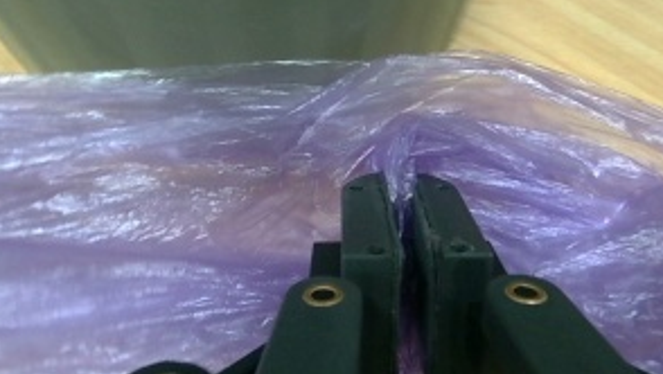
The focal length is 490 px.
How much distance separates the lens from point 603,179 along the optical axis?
0.12 meters

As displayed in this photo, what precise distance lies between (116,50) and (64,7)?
0.54 inches

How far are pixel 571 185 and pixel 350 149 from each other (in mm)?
53

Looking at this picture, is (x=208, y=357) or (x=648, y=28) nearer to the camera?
(x=208, y=357)

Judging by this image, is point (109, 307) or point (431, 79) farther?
point (431, 79)

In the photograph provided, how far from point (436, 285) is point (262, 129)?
6.5cm

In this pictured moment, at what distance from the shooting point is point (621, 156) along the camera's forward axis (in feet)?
0.41

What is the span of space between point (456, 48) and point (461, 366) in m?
0.12

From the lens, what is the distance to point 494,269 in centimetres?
7.4

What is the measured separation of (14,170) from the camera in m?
0.11

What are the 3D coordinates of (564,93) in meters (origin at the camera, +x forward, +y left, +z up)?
(0.145, -0.071, 0.028)

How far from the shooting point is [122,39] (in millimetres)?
110

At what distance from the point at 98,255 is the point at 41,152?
0.03 meters

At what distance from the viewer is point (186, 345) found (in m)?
0.09

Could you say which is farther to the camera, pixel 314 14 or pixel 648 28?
pixel 648 28

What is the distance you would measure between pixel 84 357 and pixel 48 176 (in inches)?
1.67

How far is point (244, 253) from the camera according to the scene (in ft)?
0.32

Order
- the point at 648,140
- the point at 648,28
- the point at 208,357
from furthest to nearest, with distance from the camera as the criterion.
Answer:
the point at 648,28
the point at 648,140
the point at 208,357

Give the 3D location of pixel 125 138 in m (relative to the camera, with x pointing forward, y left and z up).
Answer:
(0.117, 0.049, 0.012)

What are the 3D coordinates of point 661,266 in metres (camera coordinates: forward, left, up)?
(0.096, -0.067, -0.016)

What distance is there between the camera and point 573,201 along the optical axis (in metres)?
0.11

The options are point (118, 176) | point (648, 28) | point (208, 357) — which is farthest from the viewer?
point (648, 28)

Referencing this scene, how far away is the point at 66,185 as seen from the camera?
107 mm
